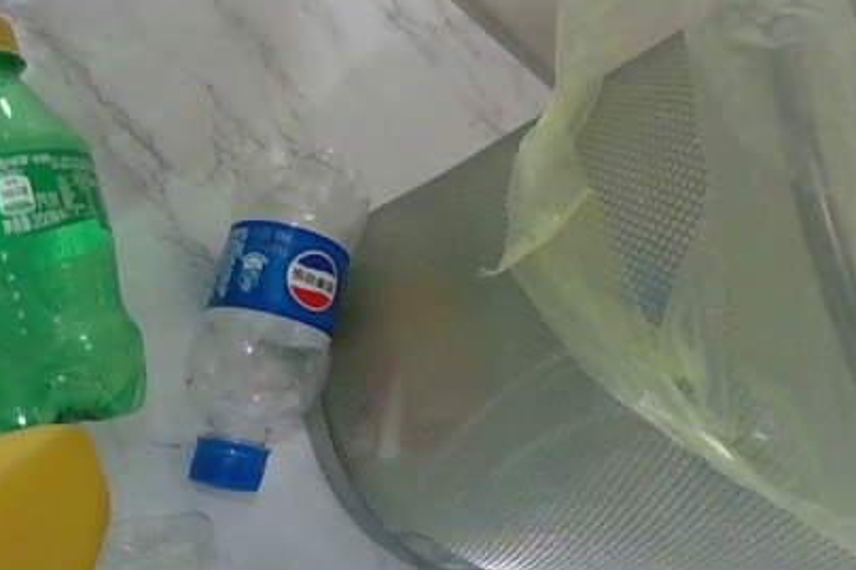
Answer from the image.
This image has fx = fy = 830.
In the photo, the green bottle is found to the left of the gripper.
The remaining forward travel before the fingers are even with the green bottle is 175 mm.
